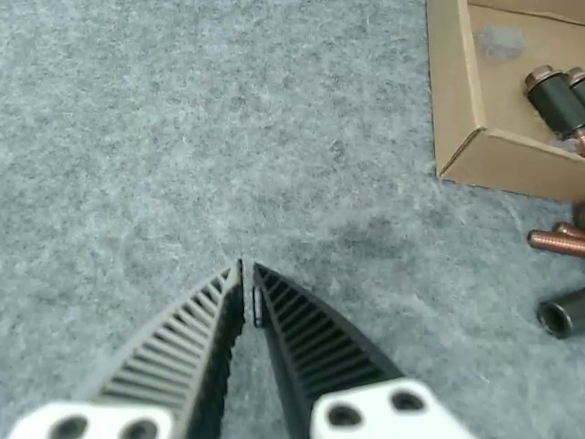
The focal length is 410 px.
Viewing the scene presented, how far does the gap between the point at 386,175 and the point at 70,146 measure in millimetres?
156

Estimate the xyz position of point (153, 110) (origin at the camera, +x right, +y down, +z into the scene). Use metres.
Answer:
(-0.071, -0.057, 0.214)

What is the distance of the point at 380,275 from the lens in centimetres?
18.7

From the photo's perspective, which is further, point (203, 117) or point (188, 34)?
point (188, 34)

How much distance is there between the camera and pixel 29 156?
0.193 metres

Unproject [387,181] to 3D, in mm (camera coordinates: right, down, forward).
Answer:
(49, -20, 211)

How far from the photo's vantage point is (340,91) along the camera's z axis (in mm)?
235

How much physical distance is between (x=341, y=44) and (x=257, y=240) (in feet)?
0.465

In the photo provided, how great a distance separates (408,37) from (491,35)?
0.173ft

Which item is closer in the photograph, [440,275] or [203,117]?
[440,275]

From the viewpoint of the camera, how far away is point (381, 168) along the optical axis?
0.214 metres

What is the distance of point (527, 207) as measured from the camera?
21.4 cm

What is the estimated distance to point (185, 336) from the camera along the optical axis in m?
0.097

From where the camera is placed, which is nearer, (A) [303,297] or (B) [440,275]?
(A) [303,297]

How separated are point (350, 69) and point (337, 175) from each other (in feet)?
0.249

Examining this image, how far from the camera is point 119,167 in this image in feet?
0.645

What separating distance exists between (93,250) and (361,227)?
120 millimetres

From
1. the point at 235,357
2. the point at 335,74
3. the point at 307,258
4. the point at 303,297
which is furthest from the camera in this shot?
the point at 335,74

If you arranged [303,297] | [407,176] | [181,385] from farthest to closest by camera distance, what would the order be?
[407,176] > [303,297] > [181,385]

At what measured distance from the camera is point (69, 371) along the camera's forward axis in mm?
155

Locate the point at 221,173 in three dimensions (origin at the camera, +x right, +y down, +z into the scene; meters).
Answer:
(-0.034, -0.023, 0.202)

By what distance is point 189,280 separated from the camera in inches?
6.91
